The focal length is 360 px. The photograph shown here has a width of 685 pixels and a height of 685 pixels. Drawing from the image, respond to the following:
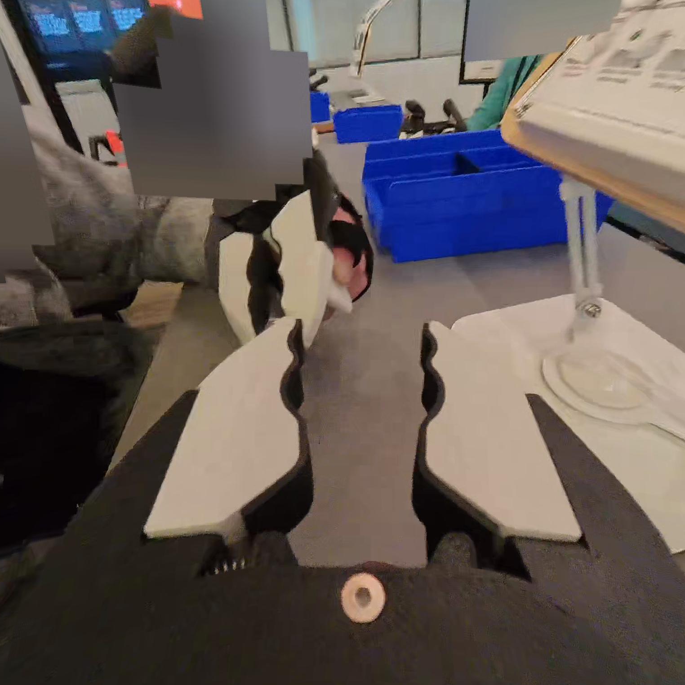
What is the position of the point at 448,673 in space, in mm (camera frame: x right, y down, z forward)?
(13, 40, 43)

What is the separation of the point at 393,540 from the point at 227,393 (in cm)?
16.3

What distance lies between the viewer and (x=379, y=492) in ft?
0.755

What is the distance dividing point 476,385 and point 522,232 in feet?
1.385

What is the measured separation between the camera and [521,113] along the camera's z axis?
231mm

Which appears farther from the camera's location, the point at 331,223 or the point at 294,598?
the point at 331,223

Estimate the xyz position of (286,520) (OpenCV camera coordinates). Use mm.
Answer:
(-11, 36, 73)

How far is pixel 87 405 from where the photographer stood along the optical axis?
340mm

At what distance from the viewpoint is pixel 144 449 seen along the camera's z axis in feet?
0.258

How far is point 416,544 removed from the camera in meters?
0.203

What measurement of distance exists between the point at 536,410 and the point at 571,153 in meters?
0.189

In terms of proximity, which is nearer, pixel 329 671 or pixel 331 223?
pixel 329 671

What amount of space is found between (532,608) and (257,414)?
0.207ft

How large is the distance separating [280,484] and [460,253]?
1.450ft

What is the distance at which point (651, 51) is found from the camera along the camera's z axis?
0.193 meters

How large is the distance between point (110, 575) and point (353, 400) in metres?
0.238

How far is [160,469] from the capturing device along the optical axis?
0.244 feet

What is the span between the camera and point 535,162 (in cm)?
56.2

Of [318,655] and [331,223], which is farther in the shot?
[331,223]

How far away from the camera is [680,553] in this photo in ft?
0.594

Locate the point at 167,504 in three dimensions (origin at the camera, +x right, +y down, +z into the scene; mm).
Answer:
(-31, 30, 68)
